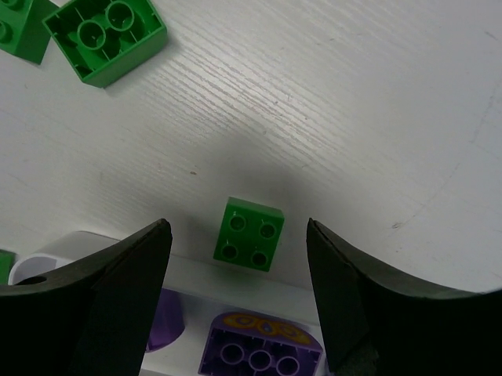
Operator: If the robot visits the green brick at (25, 38) first and then the green lego at (252, 226), which way does it travel between them, right or left?
Robot: Right.
Operator: Would a gripper starting at the left edge of the image have less or more risk of hitting the green brick at (25, 38) than one at the right edge?
Robot: More.
